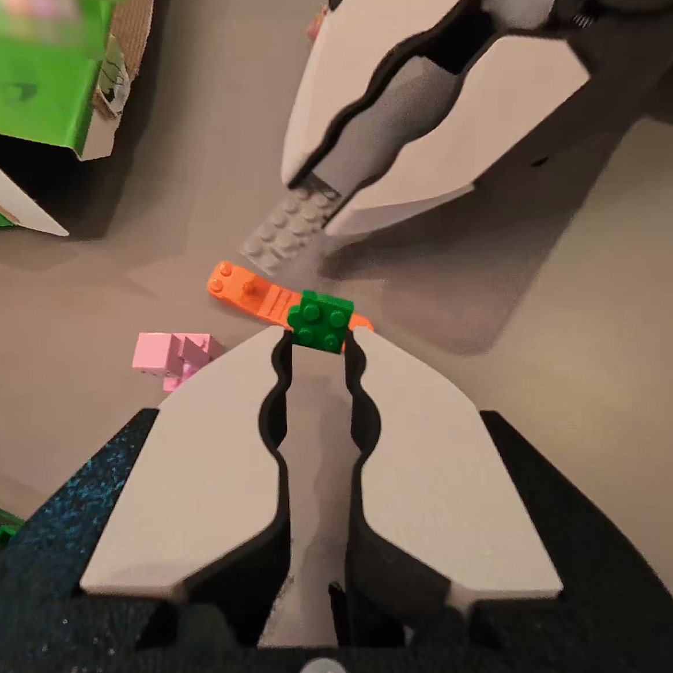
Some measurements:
Camera distance of the spot at pixel (404, 510)? The depth of the spot at pixel (404, 510) is 73 millimetres.
distance from camera to the spot at pixel (214, 332)? The z-distance from the camera to the spot at pixel (214, 332) is 198 millimetres.
please estimate depth for the spot at pixel (467, 508) The depth of the spot at pixel (467, 508) is 74 millimetres.
Guess how far the spot at pixel (10, 411) is from the lens. The spot at pixel (10, 411) appears at a camera distance of 198 millimetres.
If I'm looking through this camera, how far away is the spot at pixel (663, 312)? From the viewpoint of this photo, the spot at pixel (663, 312) is 174 millimetres away.
